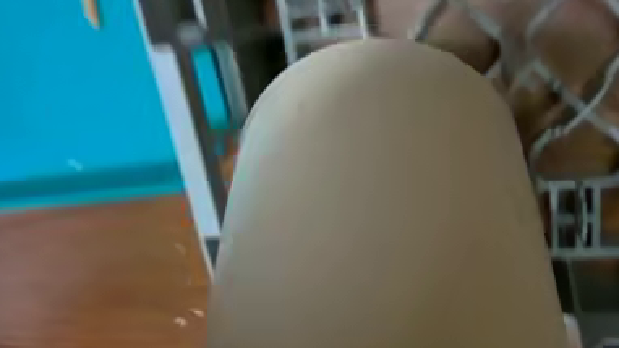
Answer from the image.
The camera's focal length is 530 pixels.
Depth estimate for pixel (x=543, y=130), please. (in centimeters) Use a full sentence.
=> Looking through the camera, pixel (x=543, y=130) is about 23.0 centimeters away.
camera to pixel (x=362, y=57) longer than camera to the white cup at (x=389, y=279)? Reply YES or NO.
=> YES
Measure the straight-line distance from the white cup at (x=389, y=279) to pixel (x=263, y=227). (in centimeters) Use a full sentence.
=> Taking depth into account, the white cup at (x=389, y=279) and pixel (x=263, y=227) are 2.4 centimeters apart.
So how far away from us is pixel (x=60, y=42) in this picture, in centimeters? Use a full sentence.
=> Seen from the camera, pixel (x=60, y=42) lies at a depth of 30.6 centimeters.
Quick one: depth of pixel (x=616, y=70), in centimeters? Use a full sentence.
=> From where the picture was taken, pixel (x=616, y=70) is about 21.2 centimeters away.
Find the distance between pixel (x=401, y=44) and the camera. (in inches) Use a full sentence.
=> Pixel (x=401, y=44) appears at a camera distance of 4.2 inches.
